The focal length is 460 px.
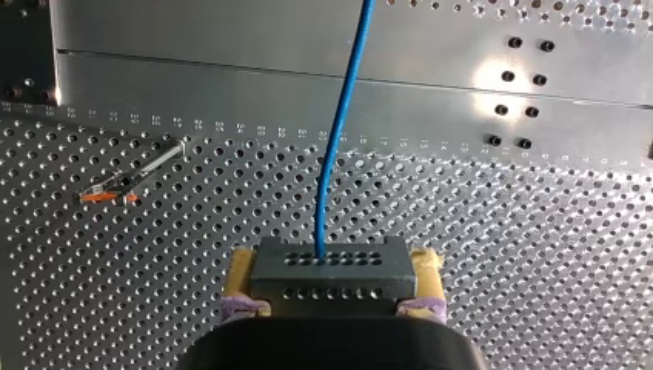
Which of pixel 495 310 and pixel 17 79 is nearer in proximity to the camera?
pixel 17 79

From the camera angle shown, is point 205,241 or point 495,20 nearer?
point 495,20

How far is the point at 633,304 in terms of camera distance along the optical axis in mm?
510

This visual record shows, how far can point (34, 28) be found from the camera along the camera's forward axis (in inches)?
16.26

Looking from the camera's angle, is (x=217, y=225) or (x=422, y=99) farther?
(x=217, y=225)

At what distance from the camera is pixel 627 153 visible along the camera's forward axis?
458 millimetres

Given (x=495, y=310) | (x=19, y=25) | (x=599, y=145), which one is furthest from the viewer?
(x=495, y=310)

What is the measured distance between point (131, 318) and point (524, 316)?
43.1cm

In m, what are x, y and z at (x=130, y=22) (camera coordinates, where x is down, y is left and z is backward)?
(-0.157, 0.177, -0.417)

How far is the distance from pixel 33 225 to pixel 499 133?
47.6cm

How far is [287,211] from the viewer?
474mm

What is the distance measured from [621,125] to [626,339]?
0.813 ft

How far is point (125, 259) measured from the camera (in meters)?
0.49

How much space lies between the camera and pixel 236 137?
0.45 meters

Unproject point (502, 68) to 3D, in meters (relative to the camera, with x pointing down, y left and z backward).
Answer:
(-0.120, -0.162, -0.432)

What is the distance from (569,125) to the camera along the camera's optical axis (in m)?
0.45

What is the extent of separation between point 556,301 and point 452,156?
20.6 cm

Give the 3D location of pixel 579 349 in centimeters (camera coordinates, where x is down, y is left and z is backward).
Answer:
(17.1, -28.5, -52.8)

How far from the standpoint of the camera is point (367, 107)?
0.44 meters

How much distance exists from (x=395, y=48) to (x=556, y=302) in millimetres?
325

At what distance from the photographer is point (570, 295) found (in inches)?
19.91

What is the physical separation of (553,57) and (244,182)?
12.41 inches

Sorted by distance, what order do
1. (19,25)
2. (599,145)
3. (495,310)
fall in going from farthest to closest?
(495,310) > (599,145) > (19,25)
